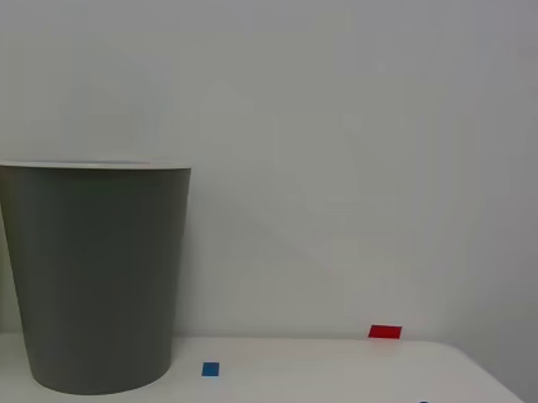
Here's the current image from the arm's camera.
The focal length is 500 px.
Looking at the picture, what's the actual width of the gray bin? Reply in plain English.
The gray bin measures 6.4 in across.

